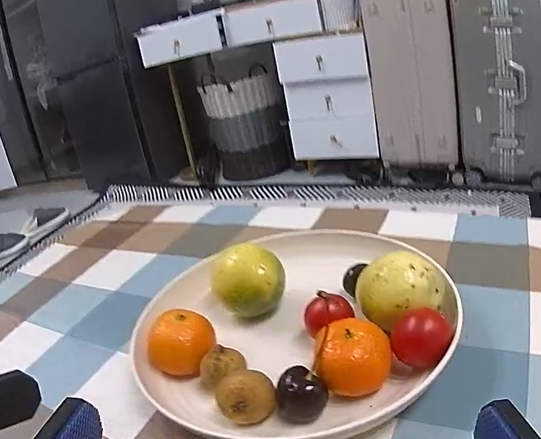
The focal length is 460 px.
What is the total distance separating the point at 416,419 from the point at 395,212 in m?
0.244

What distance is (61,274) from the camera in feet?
1.419

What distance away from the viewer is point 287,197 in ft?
5.567

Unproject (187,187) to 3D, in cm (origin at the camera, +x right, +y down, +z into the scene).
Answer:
(-36.9, -14.6, 201.7)

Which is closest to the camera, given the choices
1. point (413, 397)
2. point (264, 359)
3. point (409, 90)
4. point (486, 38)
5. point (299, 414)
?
point (413, 397)

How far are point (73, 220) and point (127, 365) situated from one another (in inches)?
74.95

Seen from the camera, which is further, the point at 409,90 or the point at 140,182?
the point at 140,182

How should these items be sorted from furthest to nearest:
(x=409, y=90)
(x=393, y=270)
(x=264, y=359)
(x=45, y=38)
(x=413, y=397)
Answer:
1. (x=45, y=38)
2. (x=409, y=90)
3. (x=264, y=359)
4. (x=393, y=270)
5. (x=413, y=397)

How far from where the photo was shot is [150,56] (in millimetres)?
1821

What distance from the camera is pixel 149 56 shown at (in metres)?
1.825

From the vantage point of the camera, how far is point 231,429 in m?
0.211

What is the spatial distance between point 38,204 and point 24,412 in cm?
266.3

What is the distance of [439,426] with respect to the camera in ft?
0.631

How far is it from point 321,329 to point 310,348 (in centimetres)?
3.9

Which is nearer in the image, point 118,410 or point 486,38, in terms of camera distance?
point 118,410

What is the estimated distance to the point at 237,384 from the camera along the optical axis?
0.207 m

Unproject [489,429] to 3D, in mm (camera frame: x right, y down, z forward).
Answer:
(53, 50, 93)

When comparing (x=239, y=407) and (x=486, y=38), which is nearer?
(x=239, y=407)

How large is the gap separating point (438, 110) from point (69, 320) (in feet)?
4.704

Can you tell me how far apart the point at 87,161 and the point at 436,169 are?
68.01 inches

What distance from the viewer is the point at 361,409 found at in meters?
0.209

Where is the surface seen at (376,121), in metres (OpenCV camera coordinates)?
(0.382, -0.365, 1.607)

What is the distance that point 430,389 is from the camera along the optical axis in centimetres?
21.7
